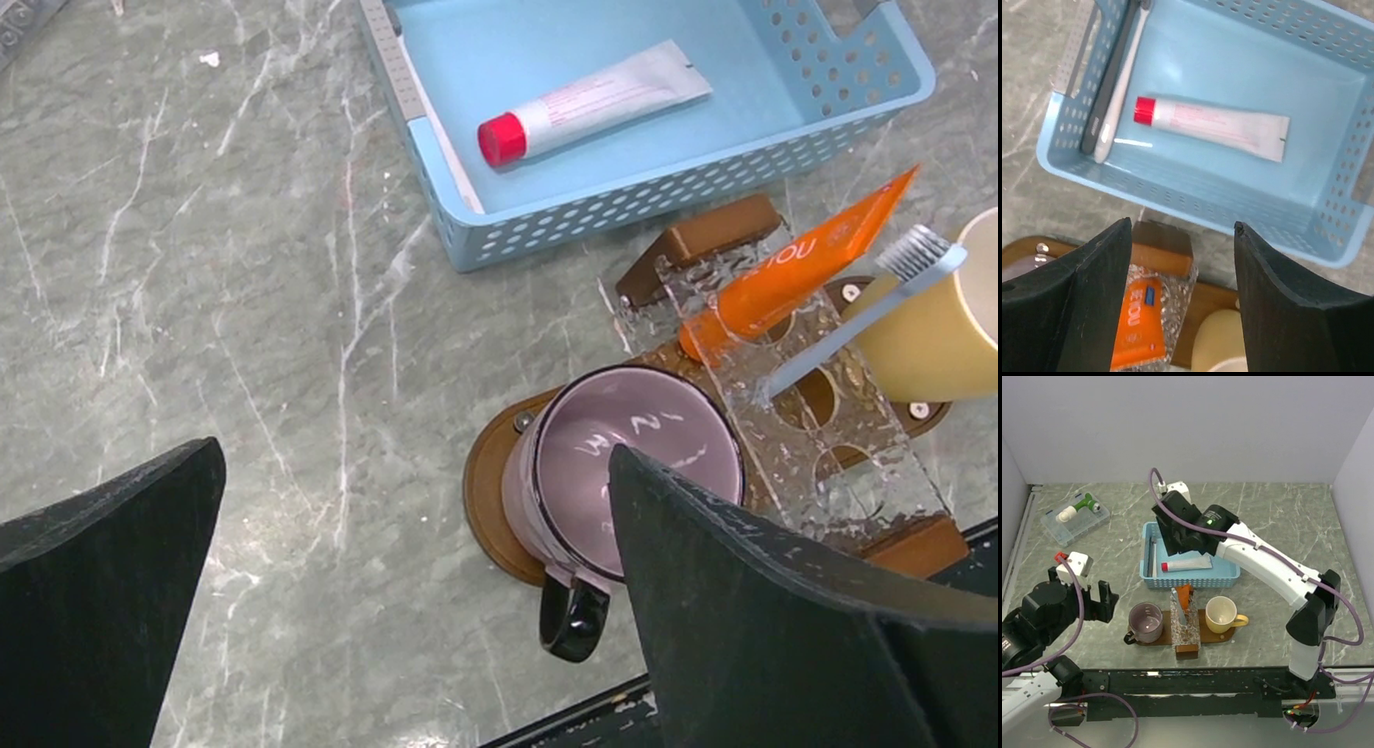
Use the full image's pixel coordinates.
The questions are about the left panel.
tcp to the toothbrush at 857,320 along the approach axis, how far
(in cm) That'd be 9.3 centimeters.
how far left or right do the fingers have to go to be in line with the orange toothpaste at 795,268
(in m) 0.150 meters right, roughly.
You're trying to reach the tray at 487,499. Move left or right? For the tray at 487,499, it's right.
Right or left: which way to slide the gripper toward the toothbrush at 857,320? Right for the toothbrush at 857,320.
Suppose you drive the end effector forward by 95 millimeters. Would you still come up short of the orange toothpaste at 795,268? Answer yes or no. Yes.
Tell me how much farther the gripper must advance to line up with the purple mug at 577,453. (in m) Approximately 0.108 meters.
